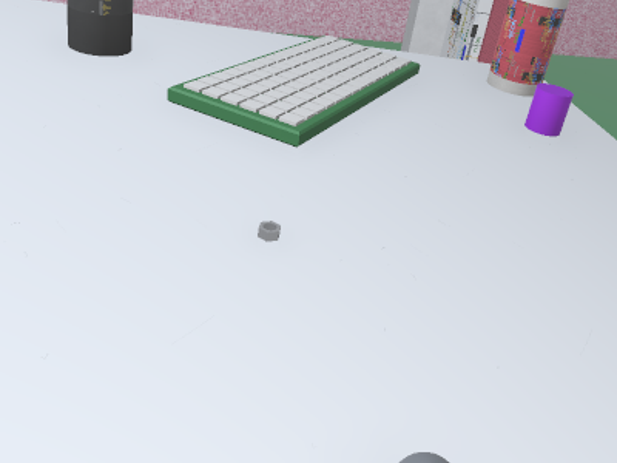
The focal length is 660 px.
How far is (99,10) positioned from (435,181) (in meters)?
0.359

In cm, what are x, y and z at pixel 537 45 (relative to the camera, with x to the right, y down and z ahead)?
(26.6, -21.5, 74.0)

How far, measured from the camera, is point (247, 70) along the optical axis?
63.9cm

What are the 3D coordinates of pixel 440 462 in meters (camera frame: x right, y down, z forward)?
(0.050, 0.086, 0.248)

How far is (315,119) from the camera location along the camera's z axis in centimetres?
56.4

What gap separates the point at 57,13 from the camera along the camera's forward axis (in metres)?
0.760

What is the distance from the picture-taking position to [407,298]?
38.3 centimetres

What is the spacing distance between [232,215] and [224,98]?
16.8cm

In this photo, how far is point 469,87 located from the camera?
769 millimetres

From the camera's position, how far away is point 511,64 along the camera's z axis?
75.8cm

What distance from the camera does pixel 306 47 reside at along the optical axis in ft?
2.436

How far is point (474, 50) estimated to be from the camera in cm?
212.7

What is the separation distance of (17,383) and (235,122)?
12.36 inches

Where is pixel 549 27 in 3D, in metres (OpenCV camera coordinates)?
(0.277, -0.234, 0.730)

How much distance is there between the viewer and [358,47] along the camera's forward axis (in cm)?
77.8
